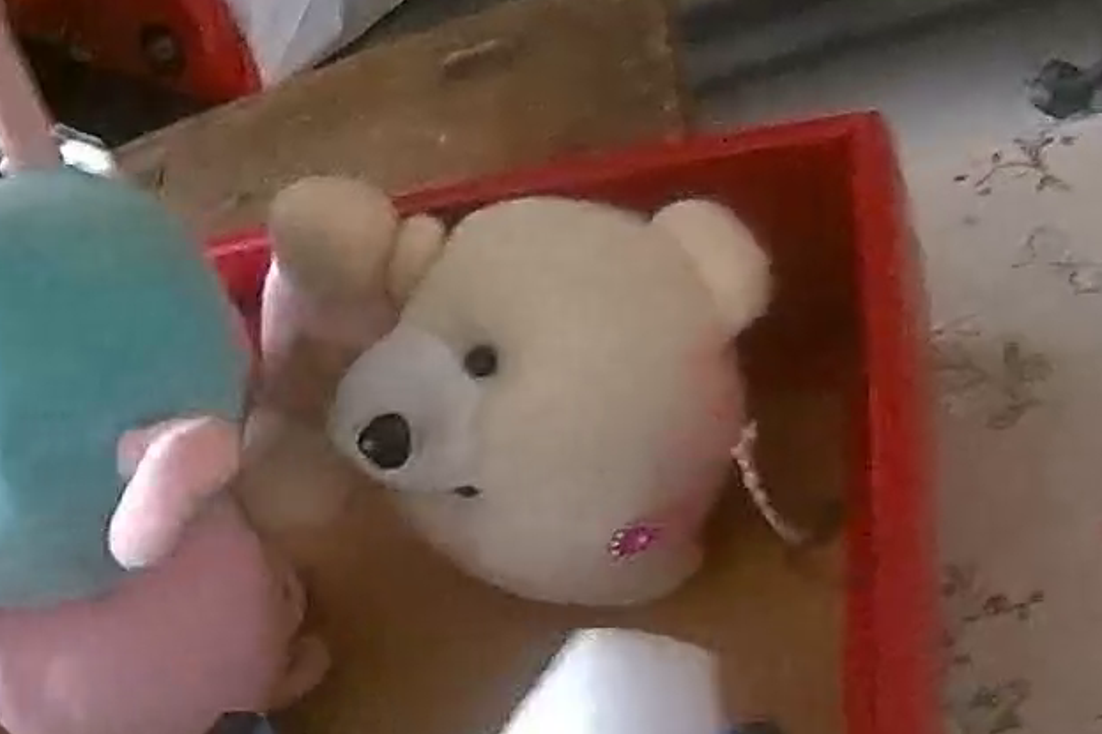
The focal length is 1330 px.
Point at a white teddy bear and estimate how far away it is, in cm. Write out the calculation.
Position in the image: (547, 398)
Opposite edges: (335, 384), (745, 408)
Size in pixels = sqrt((745 - 335)**2 + (408 - 384)**2) = 411 px
True size ~ 7.4 cm
Depth = focal length * true size / size in pixels = 1330 * 7.4 / 411 = 23.9 cm
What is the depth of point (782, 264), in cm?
25.6
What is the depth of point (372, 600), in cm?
29.7
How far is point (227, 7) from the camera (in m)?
0.63
